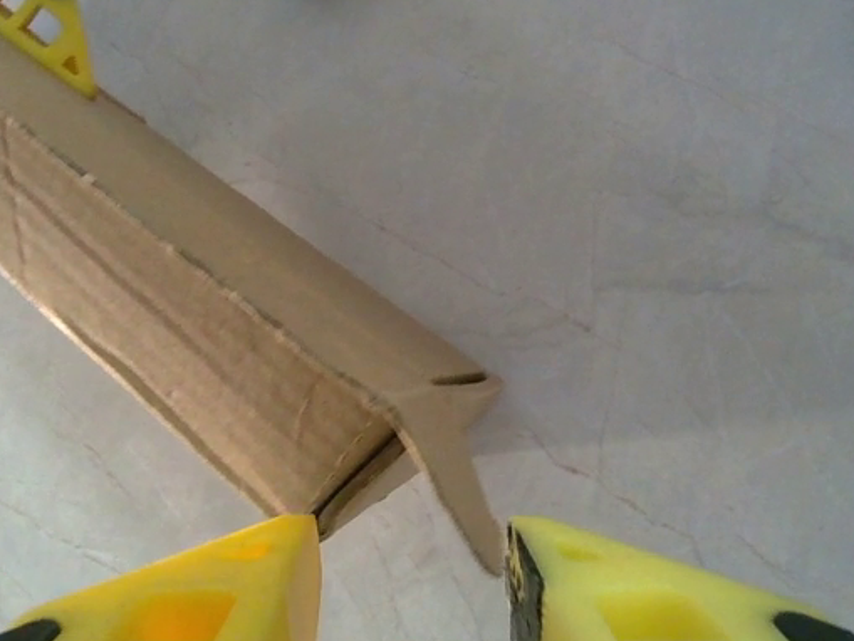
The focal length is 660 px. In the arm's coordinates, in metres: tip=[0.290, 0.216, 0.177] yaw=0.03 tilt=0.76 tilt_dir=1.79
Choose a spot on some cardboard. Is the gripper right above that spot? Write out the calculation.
Cardboard: pixel (296, 376)
Going straight down, the gripper lands at: (490, 517)
Gap right in the picture ~ -0.024 m
Gap up in the picture ~ 0.028 m
Picture right, in the arm's axes = (cos(yaw), sin(yaw)) = (cos(0.03), sin(0.03)) = (1.000, 0.030)
Picture up, in the arm's axes = (-sin(yaw), cos(yaw)) = (-0.030, 1.000)
Move = gap right * picture right + gap up * picture up = -0.024 * (1.000, 0.030) + 0.028 * (-0.030, 1.000) = (-0.025, 0.027) m
Goal = tip + move = (0.290, 0.216) + (-0.025, 0.027) = (0.265, 0.243) m
Length of the move = sqrt((-0.025)**2 + 0.027**2) = 0.037 m
Lined up (within 0.02 m)? 0.037 >= 0.02, so no
